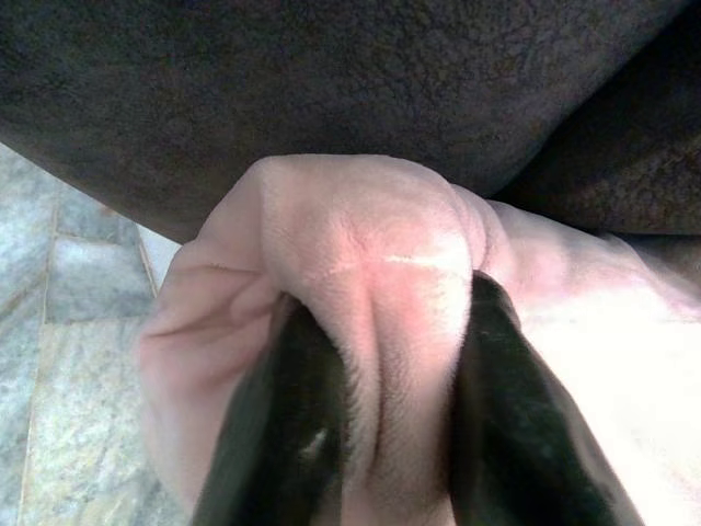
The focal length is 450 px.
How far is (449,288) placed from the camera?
0.064 metres

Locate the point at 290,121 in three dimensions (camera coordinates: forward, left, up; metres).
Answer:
(0.128, 0.018, 0.040)

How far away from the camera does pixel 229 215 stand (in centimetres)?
10.4

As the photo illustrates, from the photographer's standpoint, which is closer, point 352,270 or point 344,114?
point 352,270

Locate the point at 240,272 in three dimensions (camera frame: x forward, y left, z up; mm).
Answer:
(106, 27, -3)

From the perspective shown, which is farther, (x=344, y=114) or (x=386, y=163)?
(x=344, y=114)

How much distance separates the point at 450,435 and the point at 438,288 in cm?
2.1

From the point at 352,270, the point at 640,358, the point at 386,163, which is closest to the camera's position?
the point at 352,270

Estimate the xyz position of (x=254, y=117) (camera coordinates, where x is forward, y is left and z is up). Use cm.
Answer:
(12.8, 2.9, 4.1)

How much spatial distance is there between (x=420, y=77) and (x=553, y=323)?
7.2 centimetres

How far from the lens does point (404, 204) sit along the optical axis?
73 mm

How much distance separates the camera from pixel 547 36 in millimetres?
106

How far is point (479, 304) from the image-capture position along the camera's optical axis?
0.220 ft

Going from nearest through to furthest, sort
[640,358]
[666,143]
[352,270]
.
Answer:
1. [352,270]
2. [640,358]
3. [666,143]

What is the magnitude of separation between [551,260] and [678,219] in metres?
0.054

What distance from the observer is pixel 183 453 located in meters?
0.104

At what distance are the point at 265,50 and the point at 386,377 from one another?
8.4 centimetres

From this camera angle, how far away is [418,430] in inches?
2.42

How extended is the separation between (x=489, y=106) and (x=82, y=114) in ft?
0.394

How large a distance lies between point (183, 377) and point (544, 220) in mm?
137

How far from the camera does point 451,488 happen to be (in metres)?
0.063

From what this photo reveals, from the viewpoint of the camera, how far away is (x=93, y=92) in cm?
12.2

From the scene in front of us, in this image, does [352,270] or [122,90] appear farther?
[122,90]
